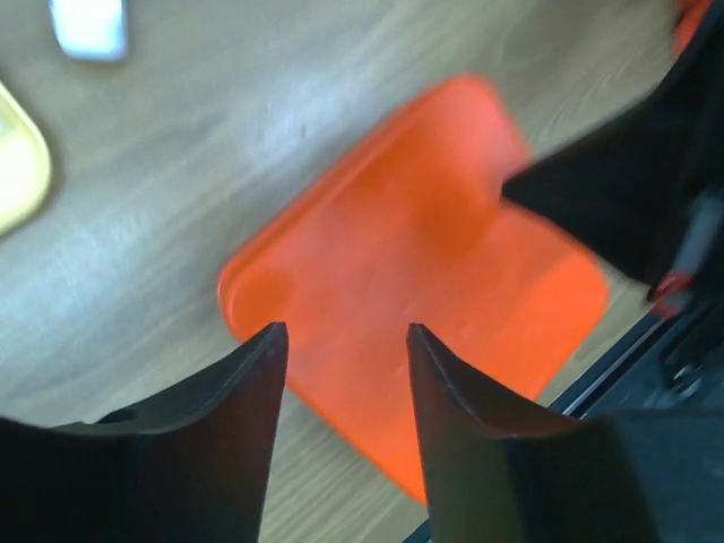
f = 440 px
Could you estimate how far point x=399, y=233 is from the camera in mm? Roughly is fine. -> 232 millimeters.
Range to point x=66, y=319 in mm? Roughly is fine. -> Its depth is about 240 millimeters.
Depth check: which is nearer the camera, point x=657, y=306 or point x=476, y=395? -> Pretty sure it's point x=476, y=395.
Does the camera see point x=89, y=226 at a greater distance than point x=474, y=456? (yes/no) -> yes
How much distance lies between point x=657, y=306 and point x=89, y=226, point to point in mm? Roughly is fine. -> My estimate is 272 millimeters.
How far into the scene is point x=29, y=332, counting from the camera in mm? Roughly is fine. -> Somewhere near 235 millimeters.
what's the real distance point x=66, y=319 to point x=399, y=233
Report lengths in mm. Roughly is fine. -> 188 millimeters
Please estimate how far point x=476, y=395 lies from point x=29, y=332. Report lengths in mm. Roughly is fine. -> About 252 millimeters apart.
